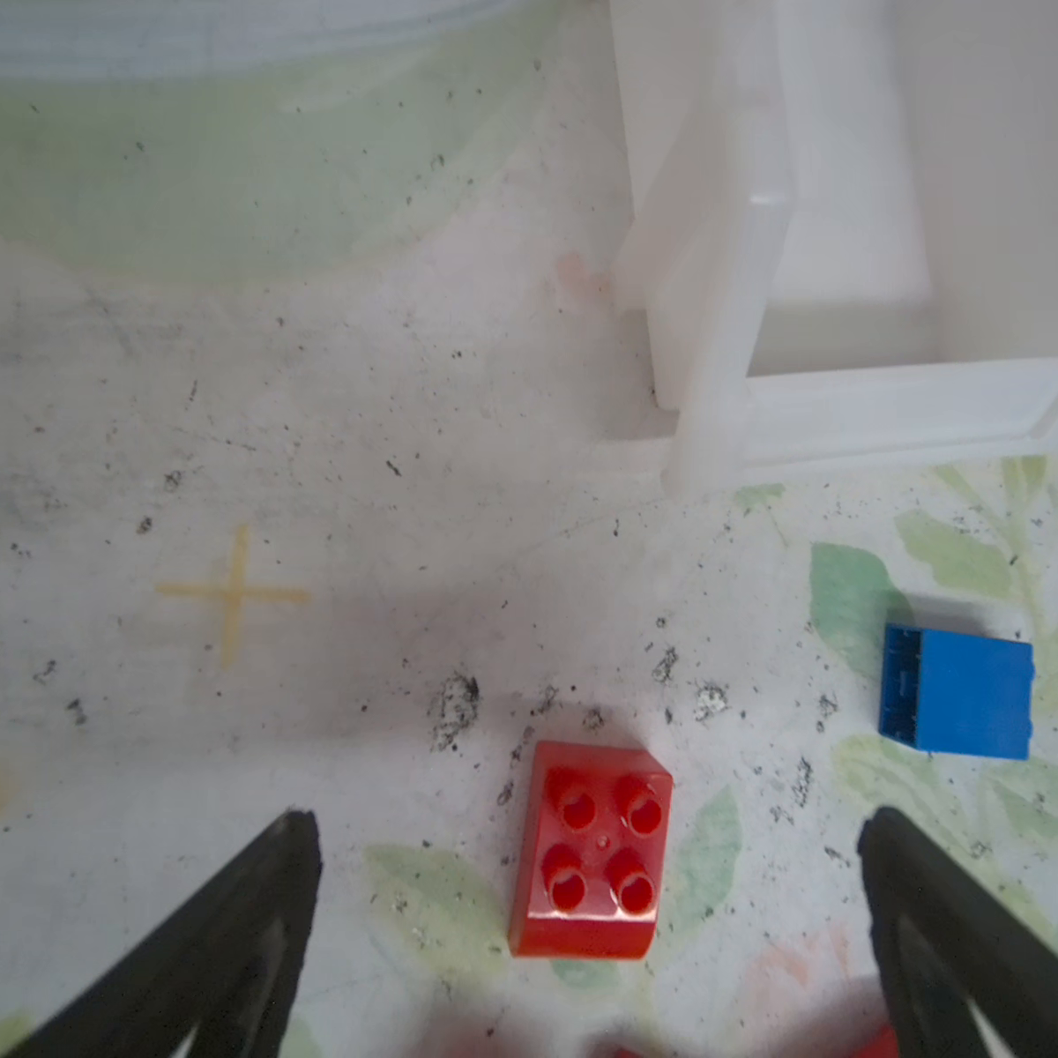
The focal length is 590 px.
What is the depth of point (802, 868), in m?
0.165
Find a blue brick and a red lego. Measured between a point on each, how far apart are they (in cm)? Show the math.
Blue brick: at (958, 681), depth ≈ 16.4 cm
Red lego: at (588, 887), depth ≈ 13.3 cm
Difference across the image ≈ 10.8 cm
Depth difference = 16.4 - 13.3 = 3.1 cm
Distance = sqrt(difference across the image^2 + depth difference^2) = sqrt(10.8^2 + 3.1^2) = 11.2 cm
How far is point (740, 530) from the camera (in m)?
0.169
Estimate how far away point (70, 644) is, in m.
0.131
